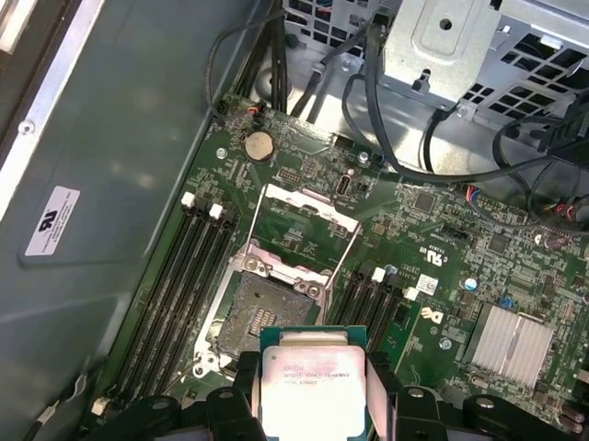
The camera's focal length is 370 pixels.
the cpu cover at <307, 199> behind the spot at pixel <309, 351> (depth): 103mm.
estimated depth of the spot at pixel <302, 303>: 249mm.
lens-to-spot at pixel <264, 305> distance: 249mm.
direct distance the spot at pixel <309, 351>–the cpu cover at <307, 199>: 125mm.
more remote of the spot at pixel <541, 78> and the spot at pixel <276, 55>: The spot at pixel <276, 55>.
